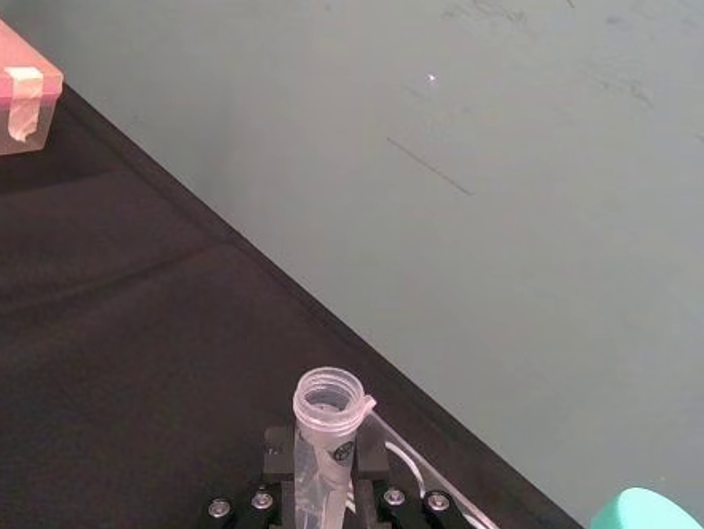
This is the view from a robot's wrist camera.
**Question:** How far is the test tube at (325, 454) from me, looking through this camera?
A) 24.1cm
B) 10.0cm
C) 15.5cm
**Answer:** C)

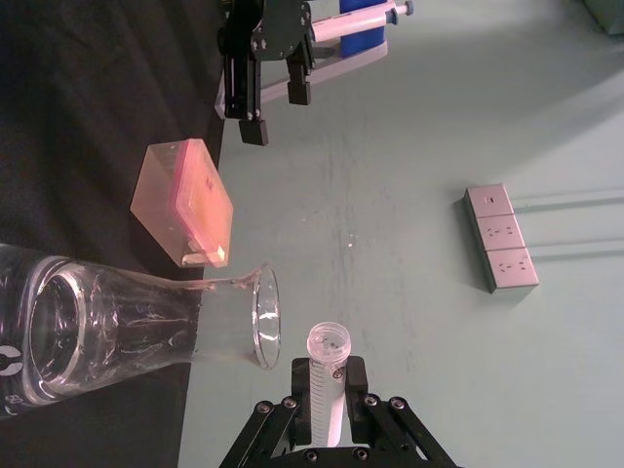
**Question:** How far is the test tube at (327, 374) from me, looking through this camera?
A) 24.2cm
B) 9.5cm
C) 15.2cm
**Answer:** C)

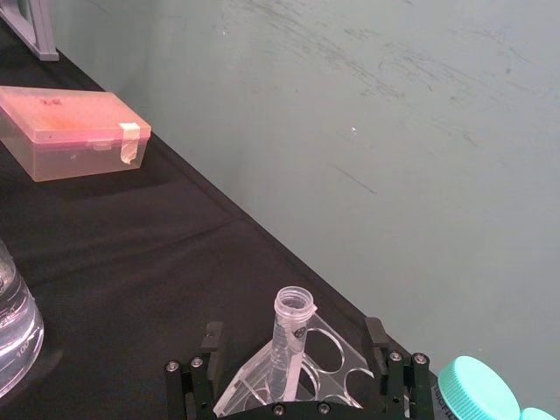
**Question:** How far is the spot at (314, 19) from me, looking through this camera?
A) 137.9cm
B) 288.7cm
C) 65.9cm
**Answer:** C)

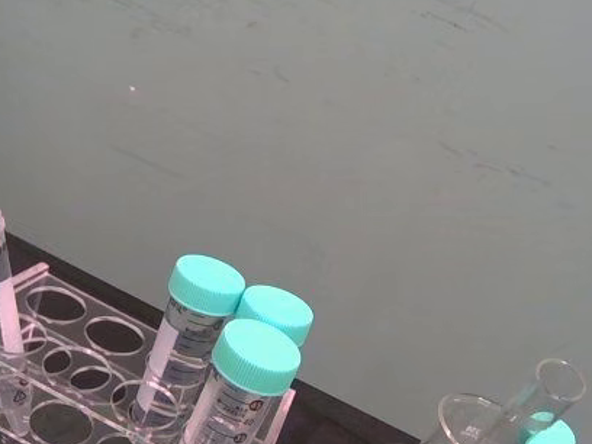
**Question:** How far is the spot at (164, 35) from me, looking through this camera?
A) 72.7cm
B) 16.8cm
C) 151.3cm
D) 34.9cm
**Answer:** A)

